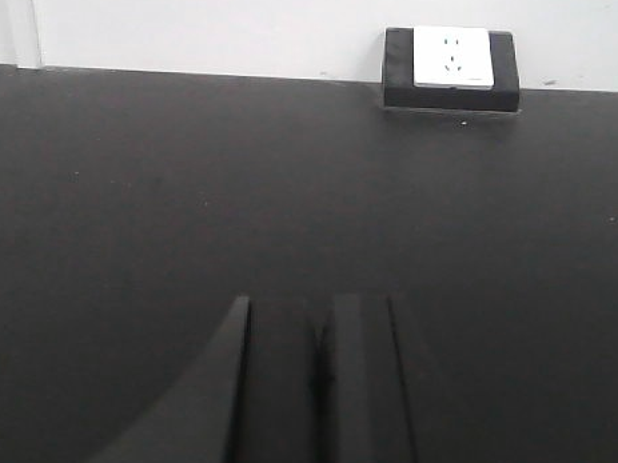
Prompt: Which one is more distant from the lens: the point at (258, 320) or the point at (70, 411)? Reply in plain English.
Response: Between the point at (70, 411) and the point at (258, 320), the one that lies farther from the camera is the point at (70, 411).

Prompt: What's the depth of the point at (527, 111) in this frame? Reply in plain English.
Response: In this image, the depth of the point at (527, 111) is roughly 0.715 metres.

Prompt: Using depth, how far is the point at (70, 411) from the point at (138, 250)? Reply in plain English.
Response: The distance from the point at (70, 411) to the point at (138, 250) is 0.144 metres.

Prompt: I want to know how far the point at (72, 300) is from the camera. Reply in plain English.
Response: In camera coordinates, the point at (72, 300) has a depth of 0.405 metres.

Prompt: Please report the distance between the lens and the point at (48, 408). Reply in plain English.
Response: From the lens, the point at (48, 408) is about 0.331 metres away.

